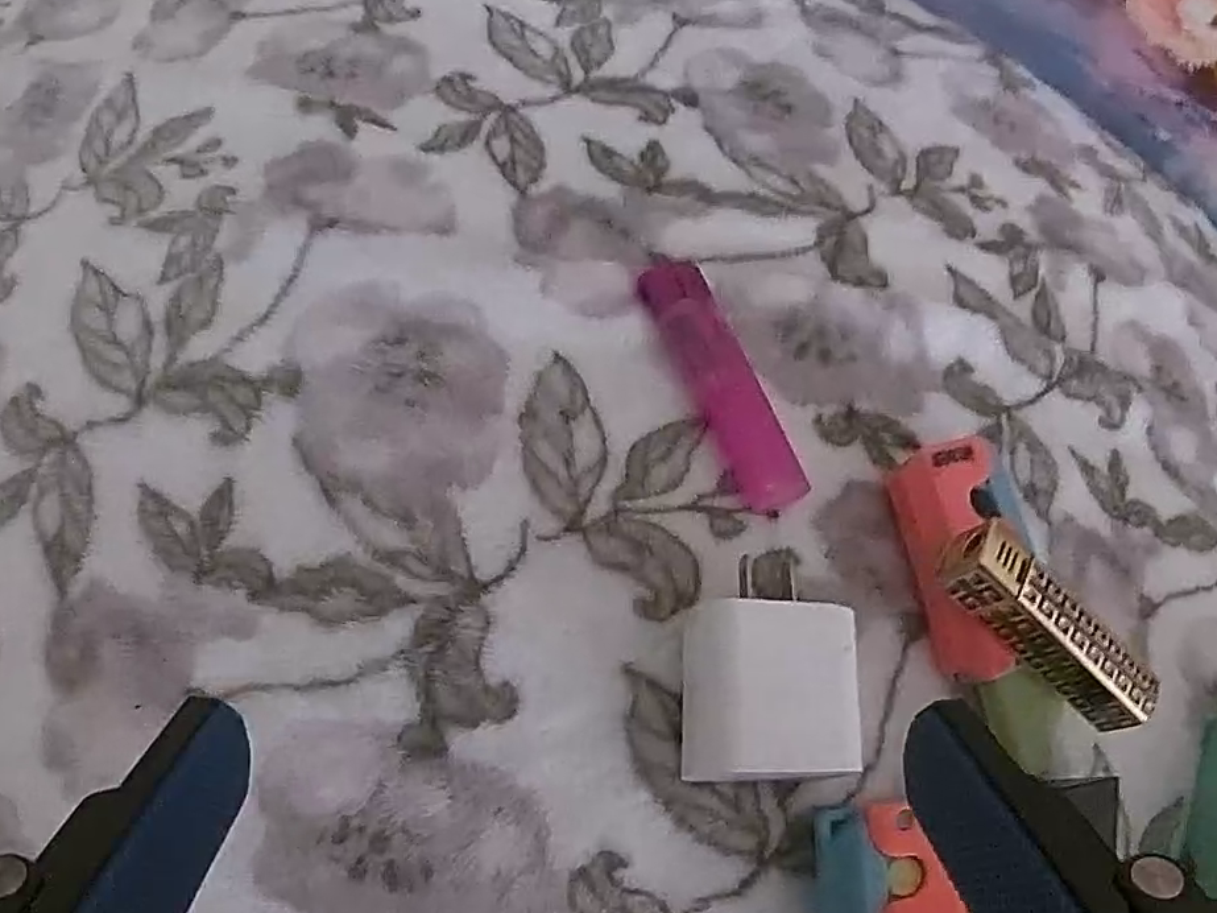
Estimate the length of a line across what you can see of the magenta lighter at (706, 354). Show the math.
Real span ≈ 8.2 cm
Opposite edges: (660, 261), (783, 507)
Apparent span = √((783 − 660)² + (507 − 261)²) = 275 px
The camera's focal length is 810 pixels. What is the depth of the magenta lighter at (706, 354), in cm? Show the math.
Distance from the camera = focal length × real span ÷ apparent span = 810 × 8.2 ÷ 275 = 24.2 cm
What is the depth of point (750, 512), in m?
0.23
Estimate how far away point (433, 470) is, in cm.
21.8
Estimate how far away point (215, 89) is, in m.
0.27
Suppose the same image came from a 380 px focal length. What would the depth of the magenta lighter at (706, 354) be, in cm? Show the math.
Distance from the camera = focal length × real span ÷ apparent span = 380 × 8.2 ÷ 275 = 11.3 cm
